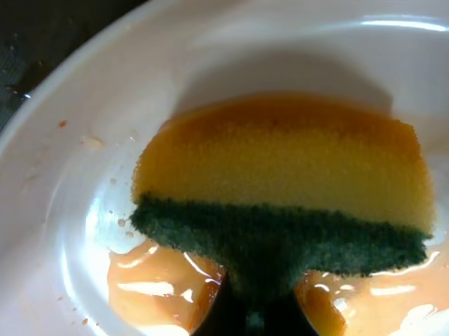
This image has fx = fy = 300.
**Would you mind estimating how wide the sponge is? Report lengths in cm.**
The sponge: about 4.5cm.

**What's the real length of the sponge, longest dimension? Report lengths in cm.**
Around 7.6cm long.

